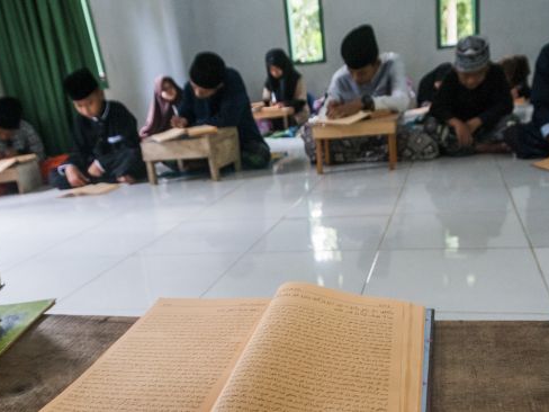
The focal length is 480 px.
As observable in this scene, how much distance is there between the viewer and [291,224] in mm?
2094

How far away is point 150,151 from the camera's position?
346cm

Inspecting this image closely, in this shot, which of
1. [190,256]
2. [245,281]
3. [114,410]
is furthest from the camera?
[190,256]

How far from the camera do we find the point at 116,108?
3805mm

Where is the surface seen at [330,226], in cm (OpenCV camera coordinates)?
(23, 9, 199)

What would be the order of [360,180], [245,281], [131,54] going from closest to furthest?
[245,281] < [360,180] < [131,54]

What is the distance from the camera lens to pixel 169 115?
4514 millimetres

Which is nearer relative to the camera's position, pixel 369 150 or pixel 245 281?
pixel 245 281

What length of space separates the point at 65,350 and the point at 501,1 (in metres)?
7.45

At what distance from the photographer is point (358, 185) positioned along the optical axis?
277 cm

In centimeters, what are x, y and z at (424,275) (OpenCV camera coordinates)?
(44, 20, 139)

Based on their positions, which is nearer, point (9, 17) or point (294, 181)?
point (294, 181)

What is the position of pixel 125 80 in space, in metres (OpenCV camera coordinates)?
(-1.63, -1.38, 5.36)

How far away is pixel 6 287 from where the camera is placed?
5.81ft

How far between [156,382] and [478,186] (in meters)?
2.29

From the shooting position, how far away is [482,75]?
3.19 metres

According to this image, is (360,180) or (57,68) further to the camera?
(57,68)

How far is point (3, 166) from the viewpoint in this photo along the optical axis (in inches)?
145

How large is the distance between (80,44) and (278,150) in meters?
2.06

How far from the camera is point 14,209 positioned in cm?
324

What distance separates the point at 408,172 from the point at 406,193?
56 centimetres

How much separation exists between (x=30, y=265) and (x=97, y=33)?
370 cm

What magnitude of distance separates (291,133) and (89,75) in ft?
8.70
